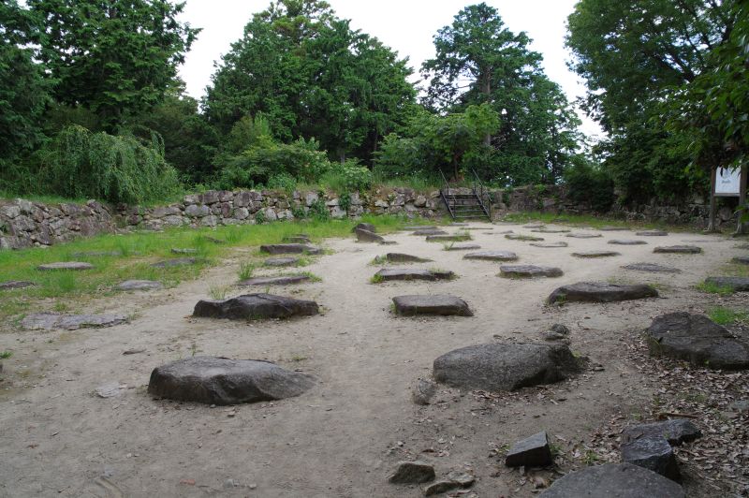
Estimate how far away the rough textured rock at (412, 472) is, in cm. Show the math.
Edges: (389, 476), (435, 476)
True span ≈ 18.6 cm
Span in the image = 435 - 389 = 46 px
Focal length ≈ 510 px
Depth = focal length * true span / span in the image = 510 * 18.6 / 46 = 206.2 cm
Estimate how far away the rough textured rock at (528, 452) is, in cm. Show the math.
Edges: (505, 456), (552, 456)
True span ≈ 19.3 cm
Span in the image = 552 - 505 = 47 px
Depth = focal length * true span / span in the image = 510 * 19.3 / 47 = 209.4 cm
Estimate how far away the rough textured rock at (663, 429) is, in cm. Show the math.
Edges: (622, 433), (701, 432)
True span ≈ 33.9 cm
Span in the image = sqrt((701 - 622)^2 + (433 - 432)^2) = 79 px
Depth = focal length * true span / span in the image = 510 * 33.9 / 79 = 218.8 cm
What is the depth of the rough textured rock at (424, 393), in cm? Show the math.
Edges: (424, 378), (424, 405)
True span ≈ 14.9 cm
Span in the image = 405 - 378 = 27 px
Depth = focal length * true span / span in the image = 510 * 14.9 / 27 = 281.4 cm
